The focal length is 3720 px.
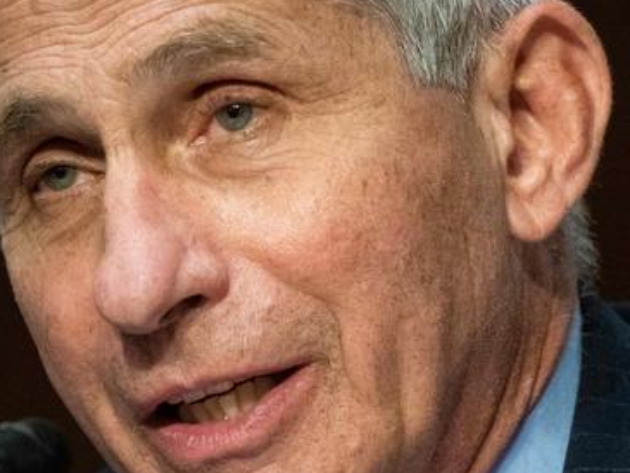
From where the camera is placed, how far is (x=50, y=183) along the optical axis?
14.8 ft

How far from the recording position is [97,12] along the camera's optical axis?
4.19m

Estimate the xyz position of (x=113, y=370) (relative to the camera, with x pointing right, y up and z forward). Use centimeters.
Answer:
(-24, -16, 435)

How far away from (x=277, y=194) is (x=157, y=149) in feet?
0.49

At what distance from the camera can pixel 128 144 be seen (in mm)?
4192

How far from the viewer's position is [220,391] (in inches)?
167

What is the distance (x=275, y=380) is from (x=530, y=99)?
599 mm

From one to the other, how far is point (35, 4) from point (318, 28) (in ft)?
1.10

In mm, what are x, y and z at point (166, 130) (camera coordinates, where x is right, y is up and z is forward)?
(-168, 120, 4219)

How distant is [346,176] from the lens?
4206 mm

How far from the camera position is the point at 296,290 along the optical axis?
413 cm

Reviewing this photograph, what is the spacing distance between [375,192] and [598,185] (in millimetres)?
2546

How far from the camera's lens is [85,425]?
462 cm

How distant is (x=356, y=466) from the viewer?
4.24 meters

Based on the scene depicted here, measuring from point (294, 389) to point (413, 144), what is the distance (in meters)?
0.33

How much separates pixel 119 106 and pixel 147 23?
4.1 inches

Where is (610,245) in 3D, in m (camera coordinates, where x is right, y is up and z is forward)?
(0.56, -0.02, 7.01)

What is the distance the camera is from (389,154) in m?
4.26
